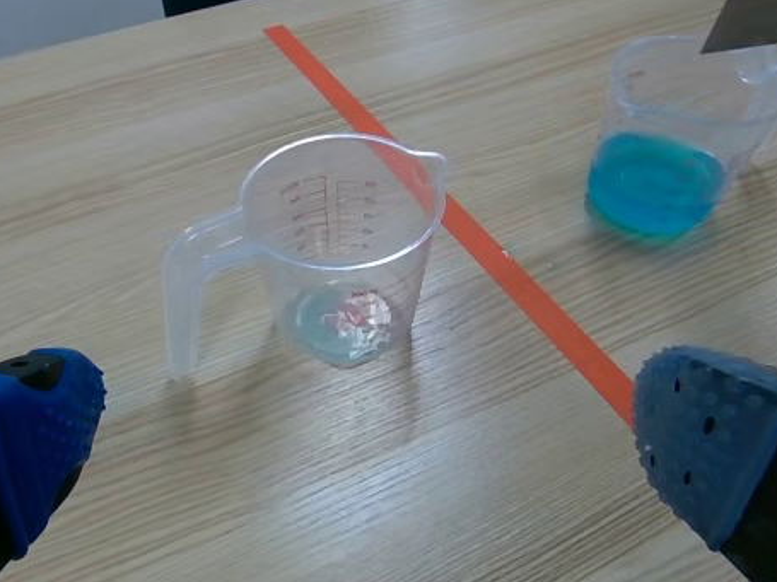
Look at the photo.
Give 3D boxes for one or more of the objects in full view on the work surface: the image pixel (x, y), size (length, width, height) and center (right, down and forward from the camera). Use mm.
- clear plastic measuring cup: [338, 229], [128, 92, 88], [-42, -13, 339] mm

